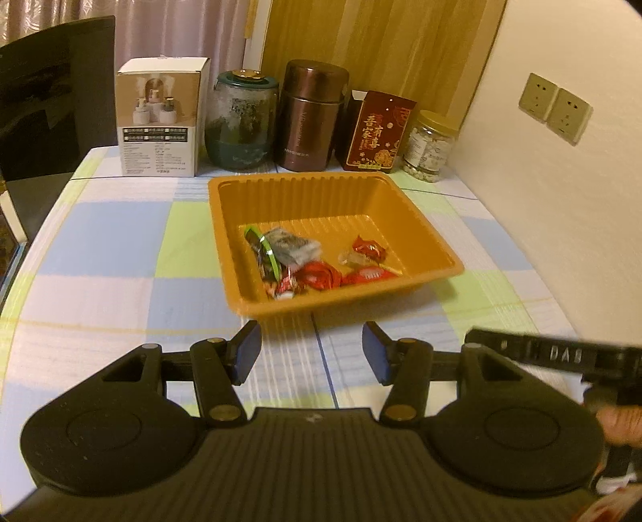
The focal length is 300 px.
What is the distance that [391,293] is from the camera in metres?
0.358

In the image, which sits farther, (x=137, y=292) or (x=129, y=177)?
(x=129, y=177)

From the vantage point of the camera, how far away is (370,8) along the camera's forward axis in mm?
418

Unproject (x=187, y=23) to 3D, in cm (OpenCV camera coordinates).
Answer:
(-54.1, -99.7, 92.4)

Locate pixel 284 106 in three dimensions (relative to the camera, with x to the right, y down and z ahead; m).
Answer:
(-0.050, -0.257, 0.475)

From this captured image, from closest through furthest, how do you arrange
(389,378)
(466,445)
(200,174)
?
(466,445) < (389,378) < (200,174)

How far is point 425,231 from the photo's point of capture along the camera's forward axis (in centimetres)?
38.4

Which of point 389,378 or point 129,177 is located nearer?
point 389,378

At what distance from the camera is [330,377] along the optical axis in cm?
28.0

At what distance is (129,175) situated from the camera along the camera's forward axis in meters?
0.432

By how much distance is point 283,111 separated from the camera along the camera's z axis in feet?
1.576

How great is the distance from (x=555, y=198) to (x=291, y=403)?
0.576m

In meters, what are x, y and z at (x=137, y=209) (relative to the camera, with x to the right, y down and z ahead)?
(-0.259, -0.067, 0.385)

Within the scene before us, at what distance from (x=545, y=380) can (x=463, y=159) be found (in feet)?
1.856

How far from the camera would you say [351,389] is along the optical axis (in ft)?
0.896

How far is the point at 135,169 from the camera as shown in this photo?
1.401 feet

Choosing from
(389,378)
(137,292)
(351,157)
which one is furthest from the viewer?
(351,157)

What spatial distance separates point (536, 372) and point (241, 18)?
1.468 metres

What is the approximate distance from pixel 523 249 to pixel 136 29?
5.243 feet

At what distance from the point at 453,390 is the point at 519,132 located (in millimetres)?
548

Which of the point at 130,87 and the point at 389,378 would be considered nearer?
the point at 389,378

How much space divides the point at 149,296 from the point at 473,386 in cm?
32.1

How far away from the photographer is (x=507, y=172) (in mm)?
547
